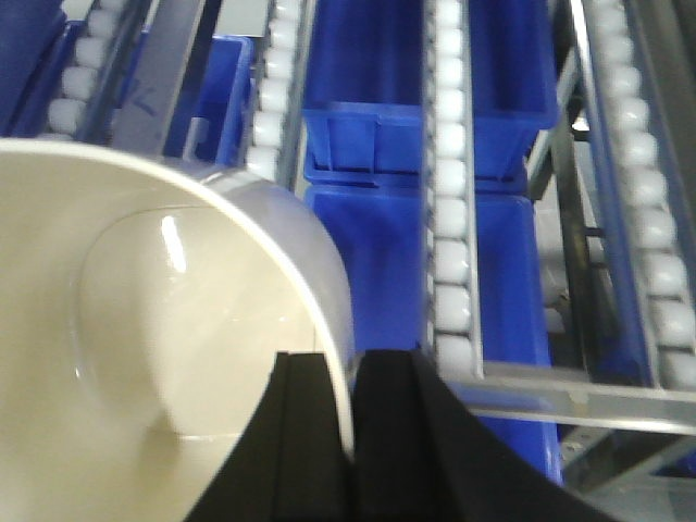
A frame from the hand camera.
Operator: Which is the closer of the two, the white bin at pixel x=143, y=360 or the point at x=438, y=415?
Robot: The nearer one is the point at x=438, y=415.
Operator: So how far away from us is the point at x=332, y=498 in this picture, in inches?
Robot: 2.9 inches from the camera.
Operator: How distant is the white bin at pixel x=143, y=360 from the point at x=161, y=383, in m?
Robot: Close to 0.010 meters.
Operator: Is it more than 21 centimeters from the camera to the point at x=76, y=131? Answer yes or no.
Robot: yes
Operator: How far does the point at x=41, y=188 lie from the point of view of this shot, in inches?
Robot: Looks like 5.3 inches.
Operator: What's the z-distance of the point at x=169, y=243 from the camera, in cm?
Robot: Around 17.3 centimeters.
